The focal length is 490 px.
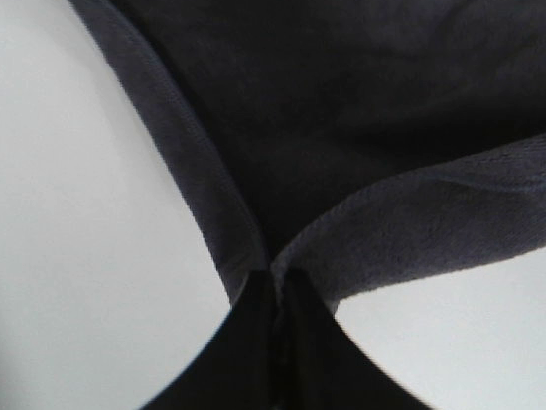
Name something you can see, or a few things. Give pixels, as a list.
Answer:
- towel (376,110)

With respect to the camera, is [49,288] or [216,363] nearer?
[216,363]

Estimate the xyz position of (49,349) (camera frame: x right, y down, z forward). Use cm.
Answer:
(-11.8, 7.6, 26.6)

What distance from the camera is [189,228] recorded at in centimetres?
25.8

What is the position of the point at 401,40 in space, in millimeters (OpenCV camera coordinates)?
(58, -75, 219)

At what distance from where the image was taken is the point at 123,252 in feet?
0.850

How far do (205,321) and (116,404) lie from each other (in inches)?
2.60

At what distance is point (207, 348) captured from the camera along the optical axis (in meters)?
0.084

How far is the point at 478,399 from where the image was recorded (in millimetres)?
273

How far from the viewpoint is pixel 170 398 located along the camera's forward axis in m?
0.069

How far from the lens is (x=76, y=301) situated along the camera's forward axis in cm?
26.3

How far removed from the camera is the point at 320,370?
7.7cm

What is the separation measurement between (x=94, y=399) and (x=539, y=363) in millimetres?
239

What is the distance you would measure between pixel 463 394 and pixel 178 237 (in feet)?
0.574

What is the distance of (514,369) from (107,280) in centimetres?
22.3

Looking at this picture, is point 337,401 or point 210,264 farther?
point 210,264

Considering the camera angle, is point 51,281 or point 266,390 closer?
point 266,390

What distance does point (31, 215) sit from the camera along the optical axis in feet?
0.841
